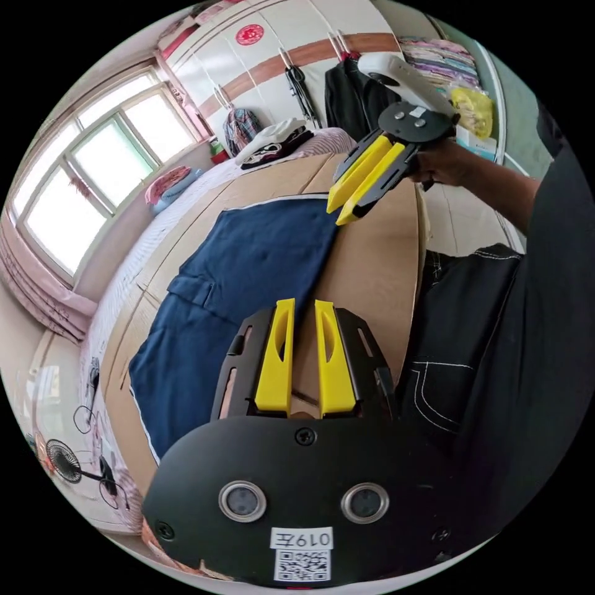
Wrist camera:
Depth to the spot at pixel x=284, y=292, please. Answer in inches. A rough figure will do. Digits only.
14
Find which of the spot at pixel x=356, y=270 and the spot at pixel x=294, y=145 lies farther from the camera.
spot at pixel x=294, y=145
How far is the spot at pixel x=221, y=160 from me, looking through this camera (inches)? A rough figure will do. Digits only.
113
What's the z-distance of the spot at pixel x=148, y=253 from the camera (inches)? A rough figure will do. Digits only.
49
What is the depth value of the spot at pixel x=213, y=380 (inches)? A rough figure will do. Digits only.
12
Work out how far the spot at pixel x=215, y=373 is from the camera's viewpoint. Answer in inches. A rough figure will do. Digits only.
12
Using depth, how far is the spot at pixel x=221, y=160 from the spot at pixel x=356, y=270 (inches)? A rough figure will do. Digits only.
173
